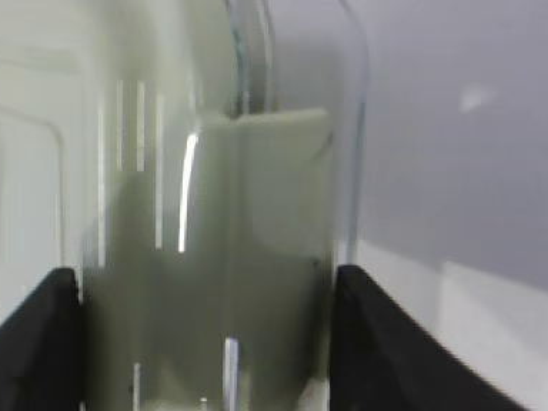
> Distance of the box at (151, 210) from the lens? Measure in centimeters. Answer in a sentence.
The box at (151, 210) sits about 9.6 cm away.
> What is the true 3D distance from pixel (527, 49) to the box at (151, 210)? Measure in centimeters. Tell me briefly.
About 6.9 cm.
> What's the depth to pixel (434, 287)? Measure in centimeters. Answer in a sentence.
I'd estimate 14.1 cm.
